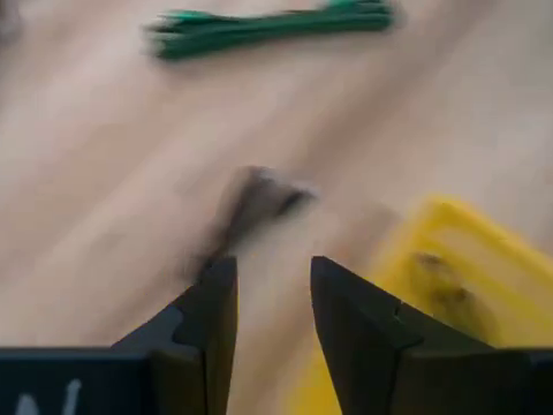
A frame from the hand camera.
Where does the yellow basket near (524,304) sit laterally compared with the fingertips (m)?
0.117 right
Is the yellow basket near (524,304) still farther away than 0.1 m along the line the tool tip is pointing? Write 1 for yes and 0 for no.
0
